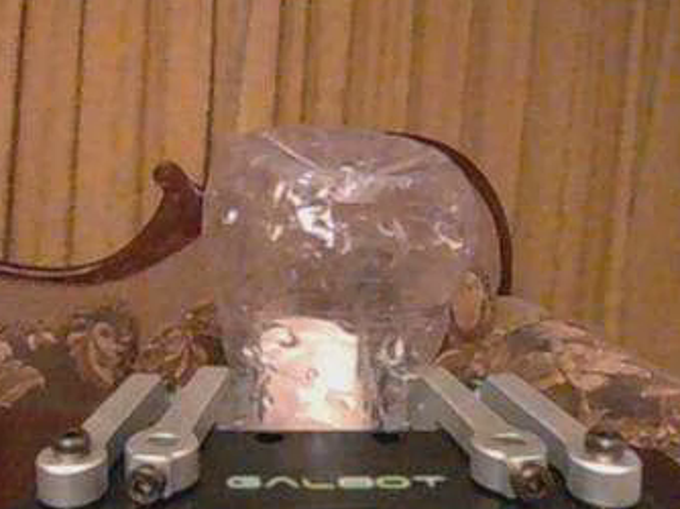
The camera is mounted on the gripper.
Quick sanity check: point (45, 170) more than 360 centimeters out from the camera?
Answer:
No.
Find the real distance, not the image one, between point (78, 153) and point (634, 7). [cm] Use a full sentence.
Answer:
The real-world distance between point (78, 153) and point (634, 7) is approximately 173.1 centimeters.
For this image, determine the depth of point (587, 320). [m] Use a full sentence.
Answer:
Point (587, 320) is at a depth of 2.528 meters.
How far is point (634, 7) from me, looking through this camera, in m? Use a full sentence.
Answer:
In this image, the depth of point (634, 7) is roughly 2.437 meters.
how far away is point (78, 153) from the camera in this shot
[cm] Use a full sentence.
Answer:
From the lens, point (78, 153) is about 226.7 centimeters away.
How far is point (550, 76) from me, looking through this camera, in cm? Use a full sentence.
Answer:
The camera is separated from point (550, 76) by 243.4 centimeters.
